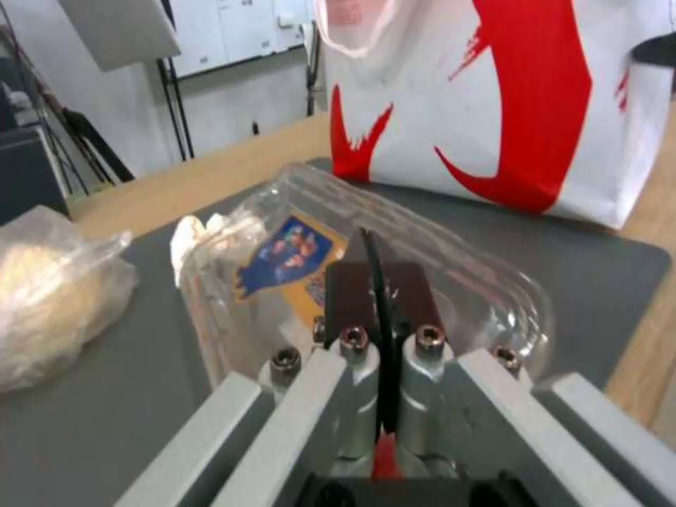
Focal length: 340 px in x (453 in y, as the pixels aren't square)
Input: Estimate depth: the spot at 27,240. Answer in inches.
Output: 8.8 in.
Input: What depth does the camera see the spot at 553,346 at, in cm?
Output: 17.3 cm.
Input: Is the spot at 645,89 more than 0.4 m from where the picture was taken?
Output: No.
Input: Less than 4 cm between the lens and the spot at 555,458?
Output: No.
